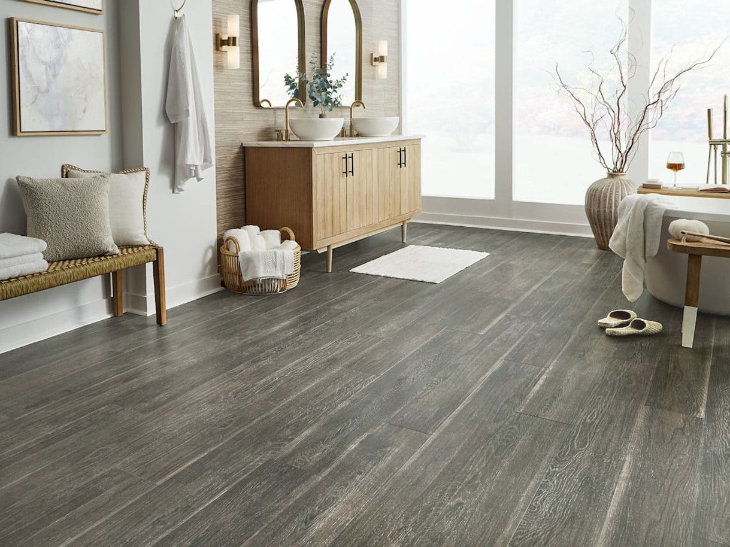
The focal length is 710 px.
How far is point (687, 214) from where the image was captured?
12.3ft

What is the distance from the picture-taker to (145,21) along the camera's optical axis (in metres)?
3.77

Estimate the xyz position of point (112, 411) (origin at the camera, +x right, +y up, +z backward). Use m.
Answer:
(-0.95, -0.52, -2.66)

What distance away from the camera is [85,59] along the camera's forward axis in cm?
360

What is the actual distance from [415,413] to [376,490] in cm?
57

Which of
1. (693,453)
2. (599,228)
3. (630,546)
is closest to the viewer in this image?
(630,546)

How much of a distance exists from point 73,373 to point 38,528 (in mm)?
1234

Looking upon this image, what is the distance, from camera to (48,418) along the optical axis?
2609 mm

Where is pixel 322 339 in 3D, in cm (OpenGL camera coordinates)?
(-21, -33, -352)

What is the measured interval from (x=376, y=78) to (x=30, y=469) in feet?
16.5

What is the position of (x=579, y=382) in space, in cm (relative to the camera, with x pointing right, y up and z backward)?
(88, -45, -292)

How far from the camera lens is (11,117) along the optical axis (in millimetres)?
3305

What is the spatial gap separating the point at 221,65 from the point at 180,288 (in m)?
1.49

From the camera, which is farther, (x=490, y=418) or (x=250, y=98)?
(x=250, y=98)

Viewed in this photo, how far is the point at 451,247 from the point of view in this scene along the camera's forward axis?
5825 millimetres

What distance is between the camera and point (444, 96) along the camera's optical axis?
272 inches

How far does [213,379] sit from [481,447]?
47.4 inches

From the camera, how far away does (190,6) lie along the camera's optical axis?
406cm

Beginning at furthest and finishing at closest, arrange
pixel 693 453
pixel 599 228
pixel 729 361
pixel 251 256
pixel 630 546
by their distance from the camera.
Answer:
pixel 599 228, pixel 251 256, pixel 729 361, pixel 693 453, pixel 630 546

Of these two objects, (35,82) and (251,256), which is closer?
(35,82)

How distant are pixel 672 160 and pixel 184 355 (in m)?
3.36

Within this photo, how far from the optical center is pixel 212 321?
385 cm

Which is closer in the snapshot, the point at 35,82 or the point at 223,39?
the point at 35,82
